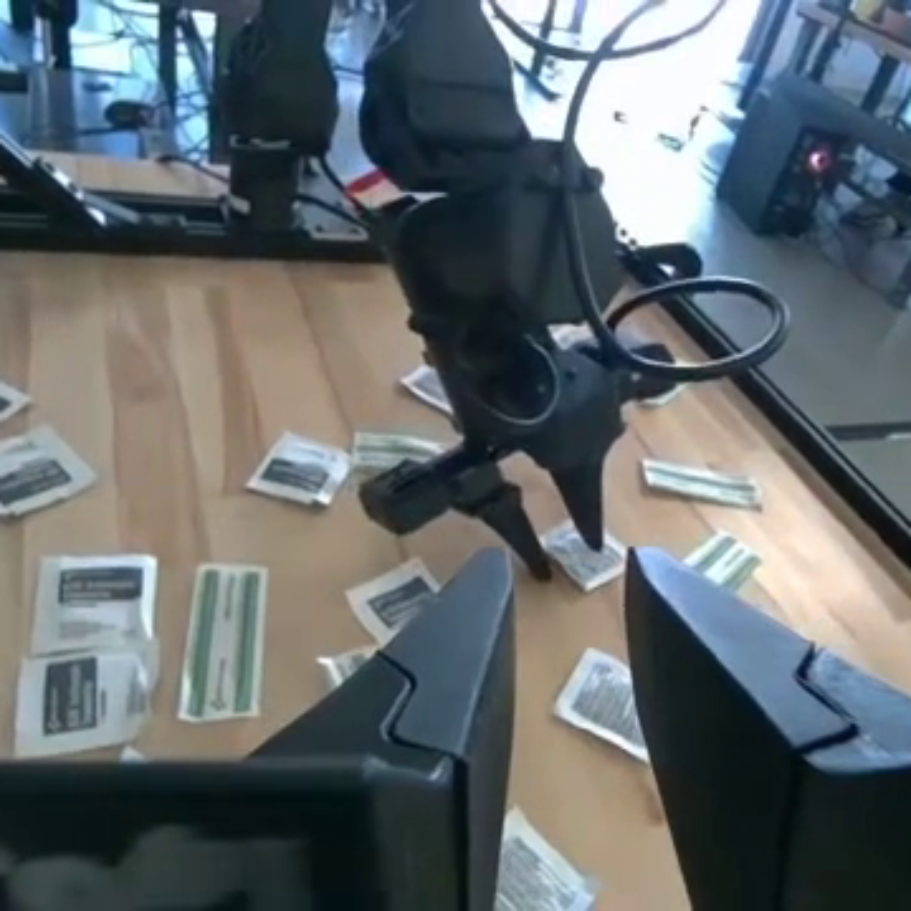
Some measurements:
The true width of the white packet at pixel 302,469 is 5cm.
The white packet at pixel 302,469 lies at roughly 50cm from the camera.
